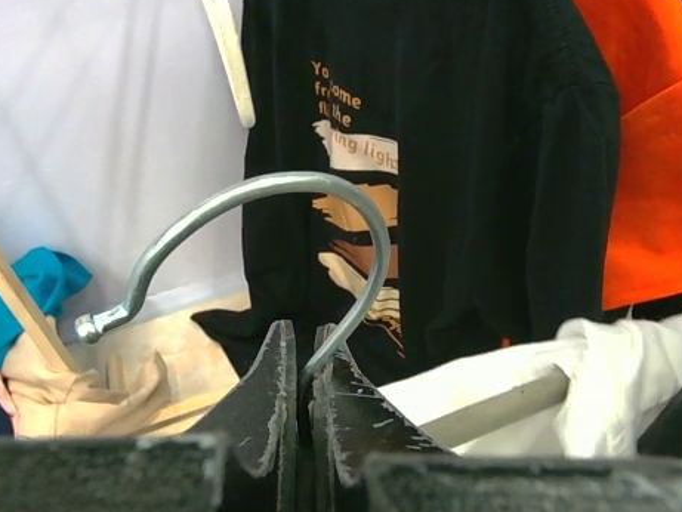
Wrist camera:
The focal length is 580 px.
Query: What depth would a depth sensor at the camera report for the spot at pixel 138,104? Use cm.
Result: 65.5
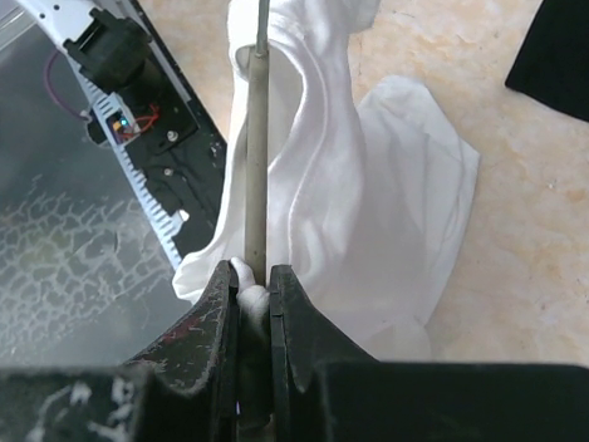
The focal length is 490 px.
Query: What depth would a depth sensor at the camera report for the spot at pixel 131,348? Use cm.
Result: 58.7
